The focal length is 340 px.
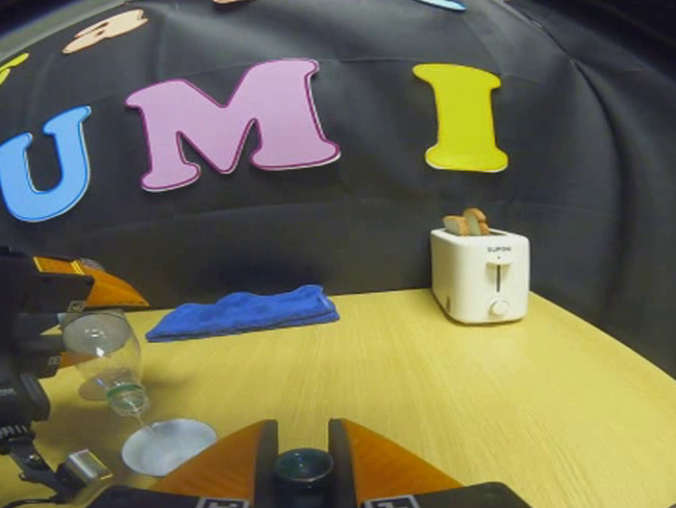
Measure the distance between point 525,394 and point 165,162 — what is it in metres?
0.720

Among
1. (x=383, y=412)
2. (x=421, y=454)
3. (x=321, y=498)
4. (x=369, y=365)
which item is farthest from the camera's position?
(x=369, y=365)

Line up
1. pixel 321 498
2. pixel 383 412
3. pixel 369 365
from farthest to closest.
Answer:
pixel 369 365, pixel 383 412, pixel 321 498

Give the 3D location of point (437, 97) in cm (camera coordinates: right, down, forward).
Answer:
(20.4, -35.9, 58.1)

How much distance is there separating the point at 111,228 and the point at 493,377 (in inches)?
29.77

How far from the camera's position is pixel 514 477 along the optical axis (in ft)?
0.598

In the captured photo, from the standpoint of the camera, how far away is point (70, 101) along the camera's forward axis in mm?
513

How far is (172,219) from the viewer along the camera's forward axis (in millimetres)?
613

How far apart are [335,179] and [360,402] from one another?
45.0cm

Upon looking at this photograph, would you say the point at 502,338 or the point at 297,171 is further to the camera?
the point at 297,171

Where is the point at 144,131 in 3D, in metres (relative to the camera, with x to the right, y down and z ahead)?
(-0.377, -0.301, 0.558)

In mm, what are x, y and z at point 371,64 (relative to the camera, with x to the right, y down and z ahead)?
(78, -436, 570)

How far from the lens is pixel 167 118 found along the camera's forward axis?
55.8 cm

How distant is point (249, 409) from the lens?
330 mm

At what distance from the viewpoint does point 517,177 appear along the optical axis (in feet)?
2.039

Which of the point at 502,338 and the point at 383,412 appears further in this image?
the point at 502,338

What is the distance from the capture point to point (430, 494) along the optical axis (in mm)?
63

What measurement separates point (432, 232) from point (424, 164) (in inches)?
5.96

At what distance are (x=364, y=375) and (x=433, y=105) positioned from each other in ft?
1.865

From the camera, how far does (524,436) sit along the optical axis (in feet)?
0.753

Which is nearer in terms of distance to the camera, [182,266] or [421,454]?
[421,454]

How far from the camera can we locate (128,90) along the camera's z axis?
536 millimetres

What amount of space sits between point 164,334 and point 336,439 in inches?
21.58
